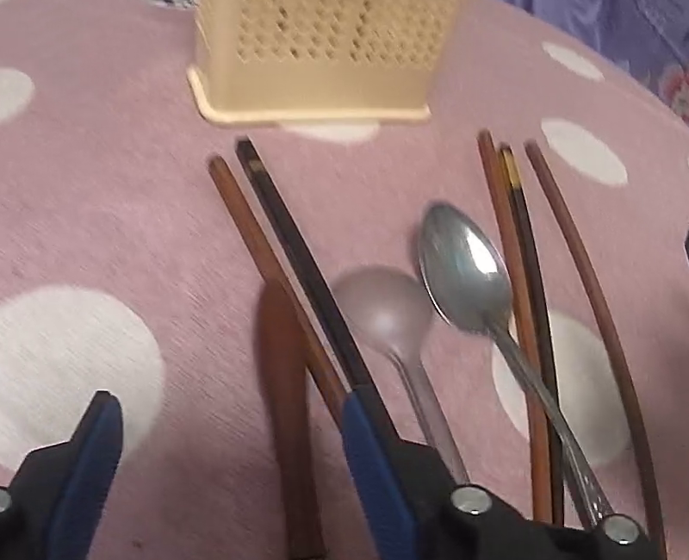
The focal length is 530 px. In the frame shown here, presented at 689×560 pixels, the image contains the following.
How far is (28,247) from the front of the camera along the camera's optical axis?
17.2 cm

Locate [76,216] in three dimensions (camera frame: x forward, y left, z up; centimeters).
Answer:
(18.8, 10.5, 2.5)

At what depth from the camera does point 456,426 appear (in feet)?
0.557

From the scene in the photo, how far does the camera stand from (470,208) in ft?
0.821

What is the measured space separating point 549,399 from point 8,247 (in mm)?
209

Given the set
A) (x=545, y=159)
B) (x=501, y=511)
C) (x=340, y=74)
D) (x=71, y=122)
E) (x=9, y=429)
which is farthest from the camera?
(x=545, y=159)

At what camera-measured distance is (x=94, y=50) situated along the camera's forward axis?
0.279 metres

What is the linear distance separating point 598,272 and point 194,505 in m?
0.213

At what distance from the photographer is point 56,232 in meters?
0.180

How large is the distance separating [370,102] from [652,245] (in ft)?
0.613

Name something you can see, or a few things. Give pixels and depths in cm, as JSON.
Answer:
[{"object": "metal spoon", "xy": [469, 273], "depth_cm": 19.4}, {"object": "wooden-handled spoon", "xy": [292, 426], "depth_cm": 15.5}, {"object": "translucent spoon", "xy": [382, 308], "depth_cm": 19.5}]

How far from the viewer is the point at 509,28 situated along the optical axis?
0.483 meters

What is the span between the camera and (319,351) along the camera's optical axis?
0.173 metres

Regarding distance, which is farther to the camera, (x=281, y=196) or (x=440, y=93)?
(x=440, y=93)

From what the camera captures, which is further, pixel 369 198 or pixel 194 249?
pixel 369 198

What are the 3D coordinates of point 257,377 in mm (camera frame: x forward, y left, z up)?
(163, 27, -31)

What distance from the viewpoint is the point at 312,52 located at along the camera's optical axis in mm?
239

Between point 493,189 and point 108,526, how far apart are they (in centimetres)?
22.8
